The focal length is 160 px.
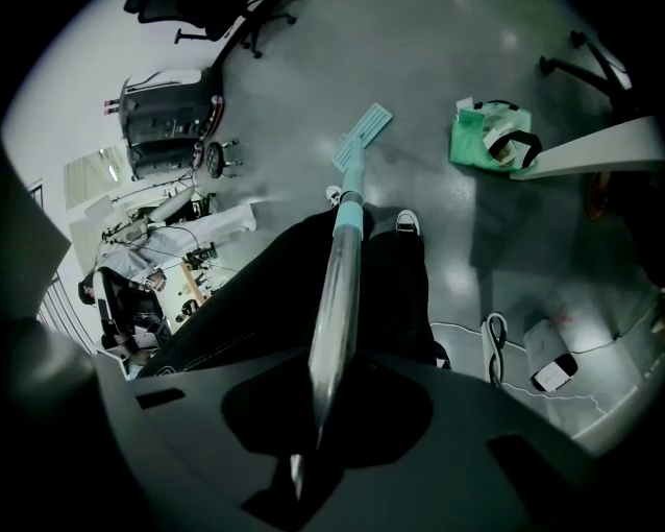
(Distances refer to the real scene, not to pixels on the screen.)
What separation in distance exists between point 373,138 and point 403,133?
0.13 metres

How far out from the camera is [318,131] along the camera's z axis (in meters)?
0.67

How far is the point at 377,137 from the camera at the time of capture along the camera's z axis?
540 mm

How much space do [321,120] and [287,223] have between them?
67.5 centimetres

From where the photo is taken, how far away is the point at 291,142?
0.77 metres

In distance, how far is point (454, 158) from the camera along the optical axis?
396mm

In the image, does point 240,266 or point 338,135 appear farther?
point 240,266

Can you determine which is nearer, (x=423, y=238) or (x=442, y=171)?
(x=442, y=171)

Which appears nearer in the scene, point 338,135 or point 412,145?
point 412,145

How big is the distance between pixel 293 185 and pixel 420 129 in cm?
73.7

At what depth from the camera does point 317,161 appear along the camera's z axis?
0.74m

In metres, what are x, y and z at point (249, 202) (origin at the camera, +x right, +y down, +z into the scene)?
(-0.734, -0.559, 1.245)

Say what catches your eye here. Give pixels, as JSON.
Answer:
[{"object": "handle", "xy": [339, 301]}]

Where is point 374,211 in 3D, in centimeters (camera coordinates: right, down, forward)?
(19.6, -25.4, 69.3)

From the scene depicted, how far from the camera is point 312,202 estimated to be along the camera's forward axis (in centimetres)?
87.4

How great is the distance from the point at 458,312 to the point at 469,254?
29.8 centimetres

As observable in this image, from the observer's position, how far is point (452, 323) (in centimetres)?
65.9

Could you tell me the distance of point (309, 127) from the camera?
678 mm
